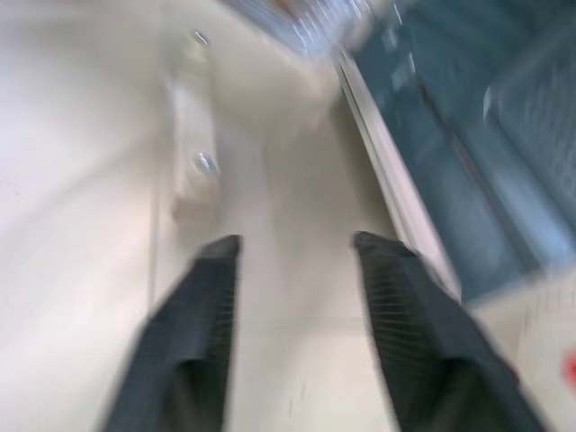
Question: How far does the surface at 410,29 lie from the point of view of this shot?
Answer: 32.8 cm

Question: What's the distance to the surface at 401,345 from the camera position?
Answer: 6.9 cm

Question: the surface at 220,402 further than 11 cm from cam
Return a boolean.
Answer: false

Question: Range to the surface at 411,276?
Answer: 7.1 cm

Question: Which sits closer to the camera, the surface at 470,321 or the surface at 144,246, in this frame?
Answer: the surface at 470,321

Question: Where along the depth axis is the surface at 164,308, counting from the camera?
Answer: 6.7 cm

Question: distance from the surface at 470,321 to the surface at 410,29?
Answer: 33.9 cm

